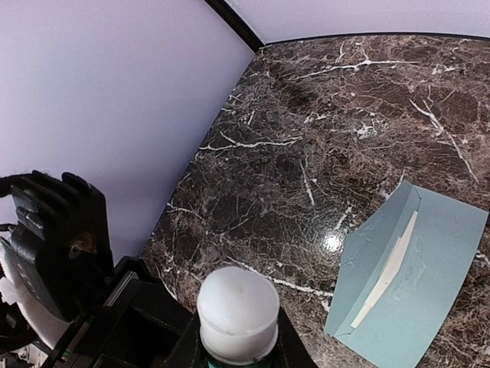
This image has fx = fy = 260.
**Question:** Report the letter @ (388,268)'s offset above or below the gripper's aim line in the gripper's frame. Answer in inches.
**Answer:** Down: 4.8 inches.

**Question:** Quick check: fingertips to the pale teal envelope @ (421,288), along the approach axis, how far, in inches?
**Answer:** 3.8 inches.

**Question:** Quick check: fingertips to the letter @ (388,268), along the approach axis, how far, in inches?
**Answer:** 5.5 inches.

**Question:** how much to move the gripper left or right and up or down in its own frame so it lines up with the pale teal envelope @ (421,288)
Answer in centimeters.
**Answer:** Right: 20.9 centimeters, then down: 12.0 centimeters.

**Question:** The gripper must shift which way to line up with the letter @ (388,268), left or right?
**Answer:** Right.

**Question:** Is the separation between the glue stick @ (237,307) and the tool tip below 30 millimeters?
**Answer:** No.

